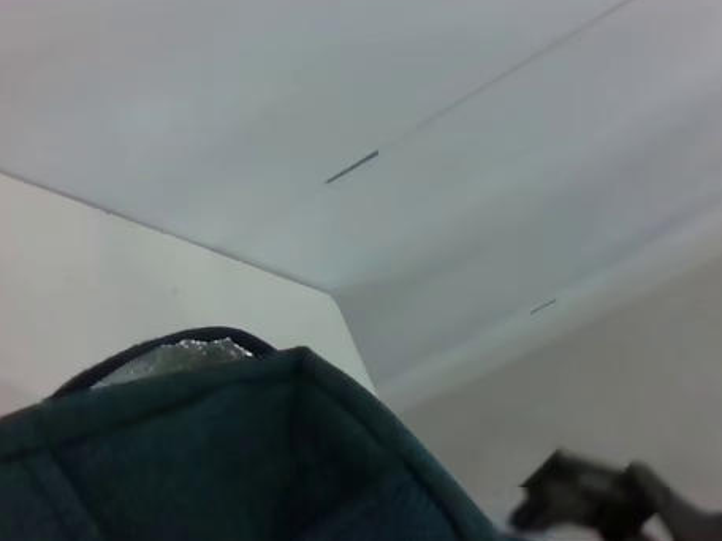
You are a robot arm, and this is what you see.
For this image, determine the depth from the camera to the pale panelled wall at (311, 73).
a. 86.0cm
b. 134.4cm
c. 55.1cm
c
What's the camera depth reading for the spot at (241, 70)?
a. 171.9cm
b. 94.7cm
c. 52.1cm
c
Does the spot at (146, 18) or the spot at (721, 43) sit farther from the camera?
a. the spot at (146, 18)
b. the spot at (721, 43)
b
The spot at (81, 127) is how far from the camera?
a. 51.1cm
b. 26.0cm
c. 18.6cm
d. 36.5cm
a
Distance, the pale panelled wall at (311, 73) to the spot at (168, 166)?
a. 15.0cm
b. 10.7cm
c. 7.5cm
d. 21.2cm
b
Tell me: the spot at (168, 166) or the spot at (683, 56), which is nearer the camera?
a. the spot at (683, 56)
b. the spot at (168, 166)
b
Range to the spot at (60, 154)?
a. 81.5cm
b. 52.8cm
b
